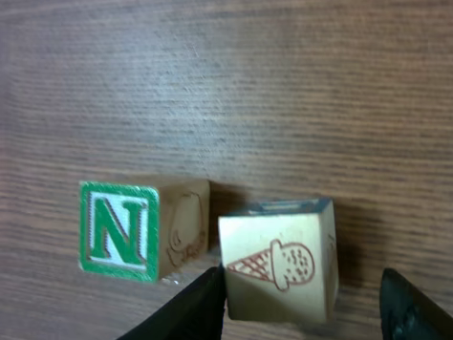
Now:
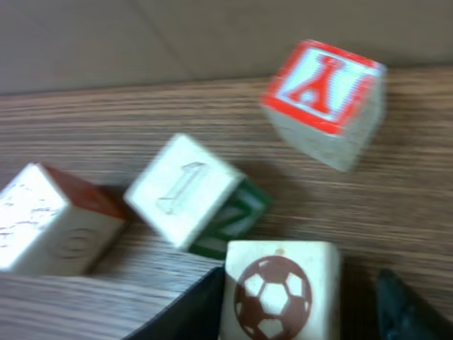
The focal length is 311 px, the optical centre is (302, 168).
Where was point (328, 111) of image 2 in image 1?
moved
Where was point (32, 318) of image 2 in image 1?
out of view
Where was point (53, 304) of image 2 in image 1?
out of view
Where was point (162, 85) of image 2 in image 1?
out of view
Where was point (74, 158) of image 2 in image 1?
out of view
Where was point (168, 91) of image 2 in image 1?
out of view
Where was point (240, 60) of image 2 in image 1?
out of view
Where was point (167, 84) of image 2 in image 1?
out of view
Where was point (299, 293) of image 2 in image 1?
out of view
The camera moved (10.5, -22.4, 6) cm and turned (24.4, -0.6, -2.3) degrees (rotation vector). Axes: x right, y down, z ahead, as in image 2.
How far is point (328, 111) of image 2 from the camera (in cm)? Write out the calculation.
Same point in image 1: it moved, so can't triangulate
Depth by eye ≈ 9.8 cm
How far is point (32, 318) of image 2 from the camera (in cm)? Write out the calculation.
Same point in image 1: out of view, so can't triangulate
Depth by eye ≈ 13.1 cm
